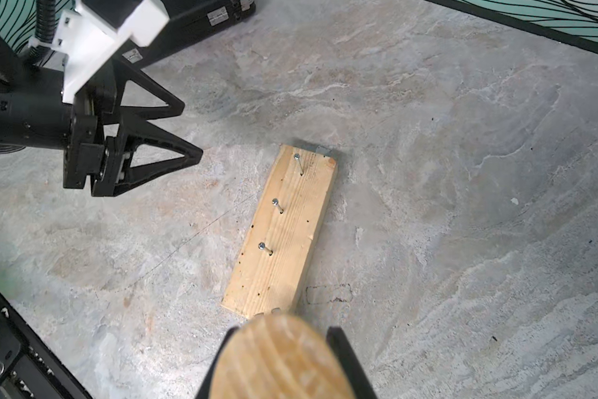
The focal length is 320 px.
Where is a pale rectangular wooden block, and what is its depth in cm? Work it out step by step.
Location: (267, 277)
Endpoints: (251, 224), (313, 246)
Size in pixels = √((313 - 251)² + (246 - 224)²) = 66 px
Physical size ≈ 7.9 cm
Distance from the camera = focal length · physical size / size in pixels = 320 · 7.9 / 66 = 38.3 cm
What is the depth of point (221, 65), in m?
0.55
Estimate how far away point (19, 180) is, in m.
0.52
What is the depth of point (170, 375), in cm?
38.0
